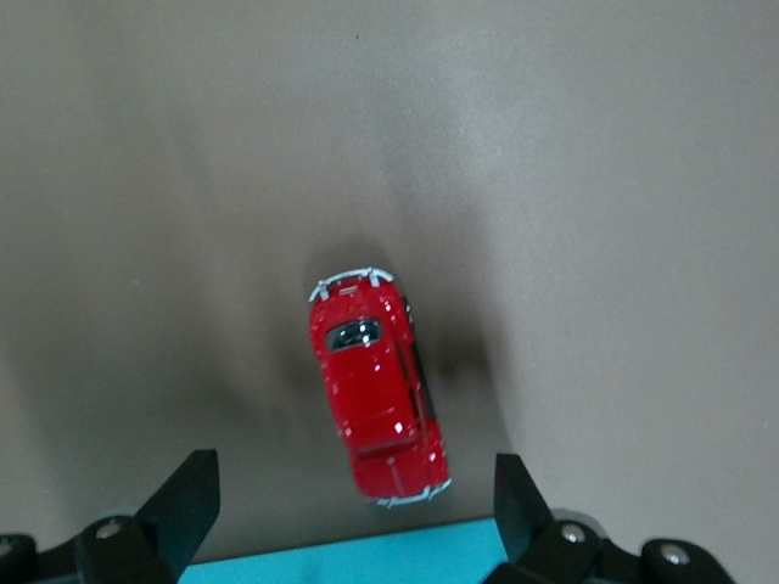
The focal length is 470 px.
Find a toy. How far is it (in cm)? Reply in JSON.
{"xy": [360, 327], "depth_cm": 19.8}
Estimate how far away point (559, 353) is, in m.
0.226
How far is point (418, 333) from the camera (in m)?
0.229
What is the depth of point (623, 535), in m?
0.240
